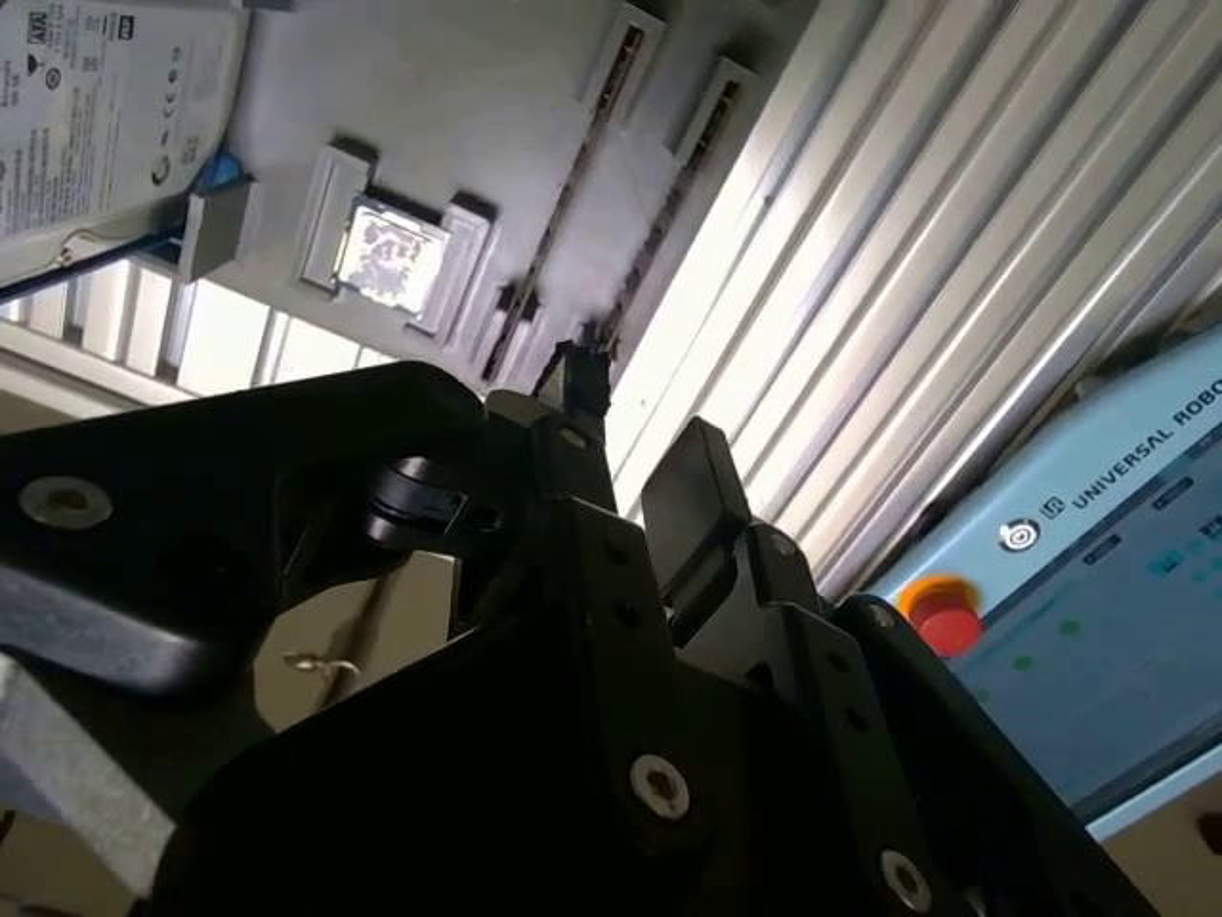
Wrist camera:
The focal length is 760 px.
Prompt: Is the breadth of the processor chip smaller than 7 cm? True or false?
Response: true

